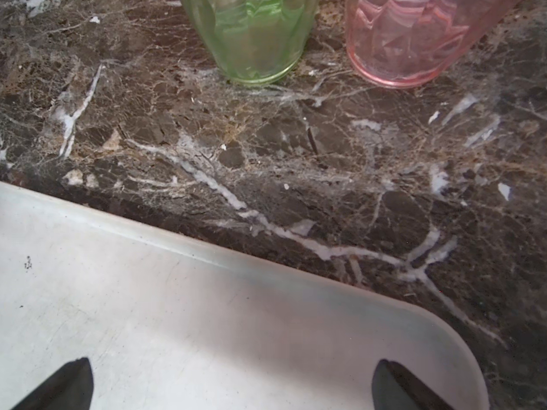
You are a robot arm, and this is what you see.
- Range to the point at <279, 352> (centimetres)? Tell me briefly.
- The point at <279, 352> has a depth from the camera of 15.2 centimeters.
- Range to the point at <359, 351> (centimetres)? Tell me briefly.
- The point at <359, 351> has a depth from the camera of 15.1 centimeters.
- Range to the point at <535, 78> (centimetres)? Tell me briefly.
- The point at <535, 78> has a depth from the camera of 18.4 centimeters.
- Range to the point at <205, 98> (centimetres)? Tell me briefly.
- The point at <205, 98> has a depth from the camera of 19.3 centimeters.
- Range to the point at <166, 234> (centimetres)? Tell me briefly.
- The point at <166, 234> has a depth from the camera of 16.2 centimeters.
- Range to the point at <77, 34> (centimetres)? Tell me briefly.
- The point at <77, 34> has a depth from the camera of 21.2 centimeters.
